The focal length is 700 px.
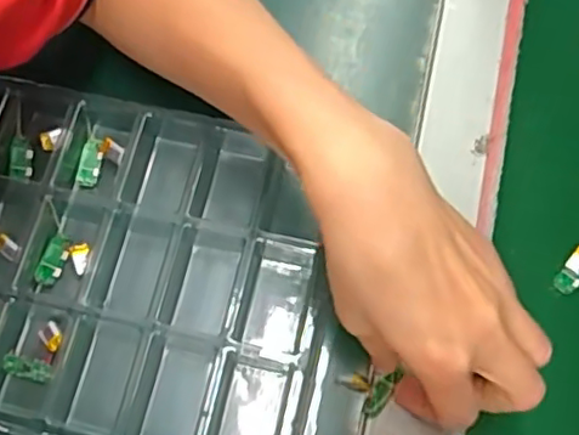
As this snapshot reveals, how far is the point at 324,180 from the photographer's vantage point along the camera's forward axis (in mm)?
277

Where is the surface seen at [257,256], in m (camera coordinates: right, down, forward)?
(-0.017, 0.021, 0.370)

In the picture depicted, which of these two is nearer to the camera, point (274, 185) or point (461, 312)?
point (461, 312)

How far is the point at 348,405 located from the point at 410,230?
0.12 meters

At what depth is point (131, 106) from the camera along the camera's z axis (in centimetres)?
38.3

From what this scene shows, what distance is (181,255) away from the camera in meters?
0.38

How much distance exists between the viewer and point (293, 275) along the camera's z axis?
374 mm

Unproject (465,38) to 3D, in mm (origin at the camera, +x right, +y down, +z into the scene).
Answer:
(105, -107, 427)

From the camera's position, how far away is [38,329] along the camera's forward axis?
0.36 m

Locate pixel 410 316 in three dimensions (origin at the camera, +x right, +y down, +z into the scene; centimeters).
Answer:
(4.7, 3.9, 27.8)

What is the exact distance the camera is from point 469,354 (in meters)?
0.28

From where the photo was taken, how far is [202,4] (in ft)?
1.08

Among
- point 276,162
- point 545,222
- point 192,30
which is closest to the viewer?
point 192,30

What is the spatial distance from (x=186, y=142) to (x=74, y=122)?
0.210 feet

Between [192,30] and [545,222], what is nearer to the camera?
[192,30]

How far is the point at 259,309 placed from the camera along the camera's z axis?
1.209ft

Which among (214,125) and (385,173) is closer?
(385,173)

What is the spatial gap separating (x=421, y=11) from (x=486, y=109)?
7.3 cm

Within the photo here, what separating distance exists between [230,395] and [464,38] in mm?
250

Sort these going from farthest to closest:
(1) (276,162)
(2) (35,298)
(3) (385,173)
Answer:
(1) (276,162)
(2) (35,298)
(3) (385,173)

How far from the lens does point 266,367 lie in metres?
0.35

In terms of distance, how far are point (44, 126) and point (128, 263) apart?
95mm

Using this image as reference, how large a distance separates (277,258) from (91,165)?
118 millimetres
